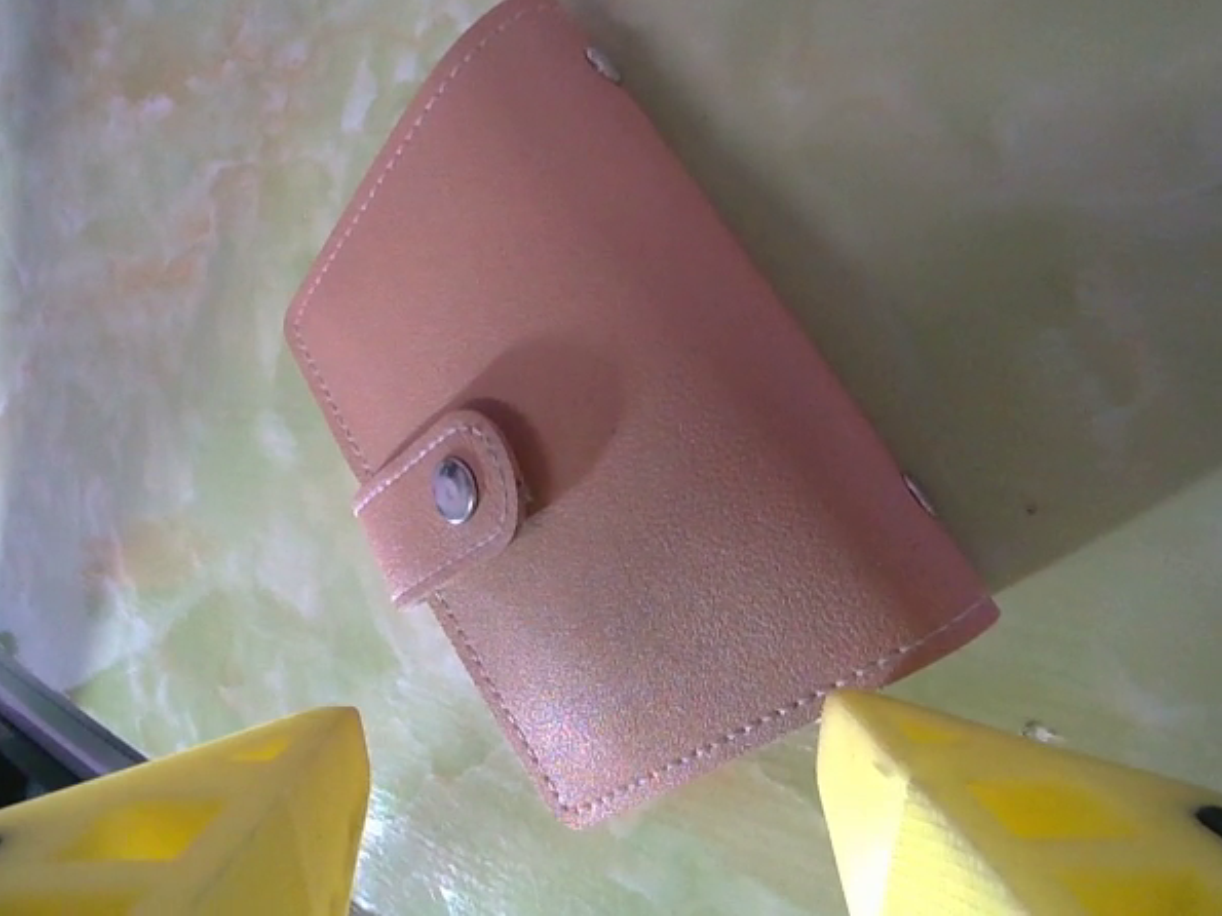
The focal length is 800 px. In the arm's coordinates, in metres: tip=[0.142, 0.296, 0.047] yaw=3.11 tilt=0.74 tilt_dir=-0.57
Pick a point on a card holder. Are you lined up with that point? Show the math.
Card holder: pixel (674, 446)
Spot straight below the gripper: (674, 686)
Gap right in the picture ≈ 0.001 m
Gap up in the picture ≈ 0.033 m
Picture right, in the arm's axes = (cos(yaw), sin(yaw)) = (cos(3.11), sin(3.11)) = (-1.000, 0.032)
Picture up, in the arm's axes = (-sin(yaw), cos(yaw)) = (-0.032, -1.000)
Move = gap right × picture right + gap up × picture up = 0.001 × (-1.000, 0.032) + 0.033 × (-0.032, -1.000) = (-0.002, -0.033) m
New position = tip + move = (0.142, 0.296) + (-0.002, -0.033) = (0.140, 0.263) m
Distance to move = √((-0.002)² + (-0.033)²) = 0.033 m
Lined up (within 0.02 m)? 0.033 ≥ 0.02, so no
